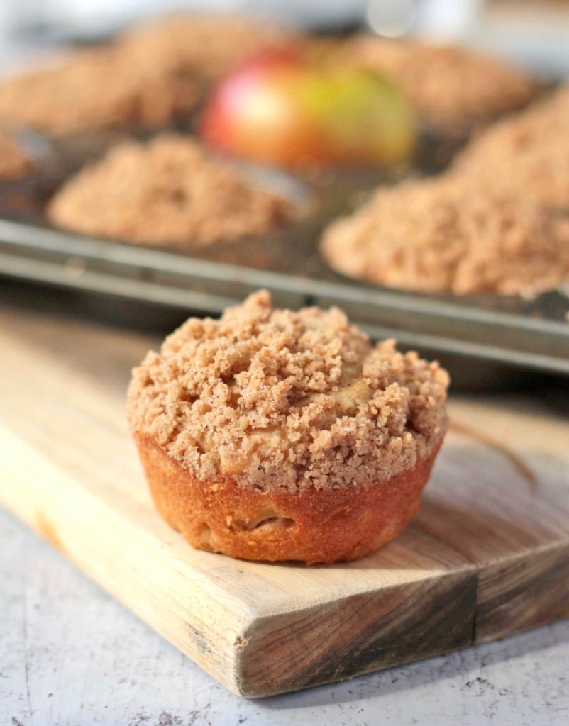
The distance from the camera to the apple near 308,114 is 637 mm.
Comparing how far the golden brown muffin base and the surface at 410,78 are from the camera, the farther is the surface at 410,78.
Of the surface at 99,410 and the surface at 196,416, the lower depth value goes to the surface at 196,416.
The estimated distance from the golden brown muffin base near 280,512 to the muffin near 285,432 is 18 mm.
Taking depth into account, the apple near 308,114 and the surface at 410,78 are 150 mm apart.
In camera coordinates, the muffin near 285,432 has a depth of 378 mm.
